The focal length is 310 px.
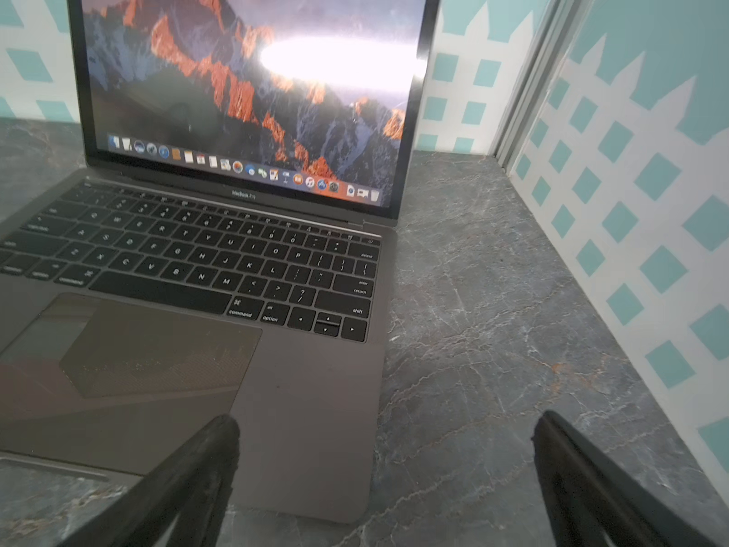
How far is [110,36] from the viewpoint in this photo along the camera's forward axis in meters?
0.278

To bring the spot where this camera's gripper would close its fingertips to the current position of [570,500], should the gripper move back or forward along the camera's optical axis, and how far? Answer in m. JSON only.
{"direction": "back", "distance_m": 0.017}

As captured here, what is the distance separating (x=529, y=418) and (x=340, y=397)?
130 mm

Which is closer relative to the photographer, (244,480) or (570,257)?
(244,480)

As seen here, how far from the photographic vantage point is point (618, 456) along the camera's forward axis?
0.641 ft

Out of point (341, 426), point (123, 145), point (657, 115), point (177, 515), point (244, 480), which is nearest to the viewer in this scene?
point (177, 515)

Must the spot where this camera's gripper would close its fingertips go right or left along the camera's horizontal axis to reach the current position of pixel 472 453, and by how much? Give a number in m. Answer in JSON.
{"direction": "right", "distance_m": 0.061}

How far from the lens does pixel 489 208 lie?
36.5 centimetres

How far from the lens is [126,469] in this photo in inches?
6.67

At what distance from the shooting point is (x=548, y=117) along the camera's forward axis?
1.242ft

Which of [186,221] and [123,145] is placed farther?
[123,145]

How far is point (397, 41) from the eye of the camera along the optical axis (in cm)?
26.2

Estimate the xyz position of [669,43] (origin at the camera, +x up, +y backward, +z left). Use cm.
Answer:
(18.6, -24.2, -26.6)

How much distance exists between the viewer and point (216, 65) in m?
0.278

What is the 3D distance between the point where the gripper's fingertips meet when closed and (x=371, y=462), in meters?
0.100

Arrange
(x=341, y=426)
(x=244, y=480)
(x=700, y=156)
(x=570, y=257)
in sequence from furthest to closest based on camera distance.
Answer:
(x=570, y=257) > (x=700, y=156) > (x=341, y=426) > (x=244, y=480)

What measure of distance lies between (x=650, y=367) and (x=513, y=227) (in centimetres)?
17.5

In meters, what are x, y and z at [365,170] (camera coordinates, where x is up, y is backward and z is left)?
(0.094, -0.295, -0.002)

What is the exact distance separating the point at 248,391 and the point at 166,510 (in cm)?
13.3

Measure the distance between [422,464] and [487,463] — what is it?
4.1cm

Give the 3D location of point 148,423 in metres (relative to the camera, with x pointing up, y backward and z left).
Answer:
(-0.079, -0.184, 0.121)

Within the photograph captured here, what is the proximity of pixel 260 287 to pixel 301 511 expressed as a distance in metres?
0.142

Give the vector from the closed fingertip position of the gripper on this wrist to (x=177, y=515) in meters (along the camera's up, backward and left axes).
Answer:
(-0.004, 0.021, 0.050)

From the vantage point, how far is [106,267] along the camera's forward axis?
242 millimetres

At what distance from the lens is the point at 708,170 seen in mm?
217

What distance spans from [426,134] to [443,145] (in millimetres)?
35

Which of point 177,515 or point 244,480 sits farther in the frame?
point 244,480
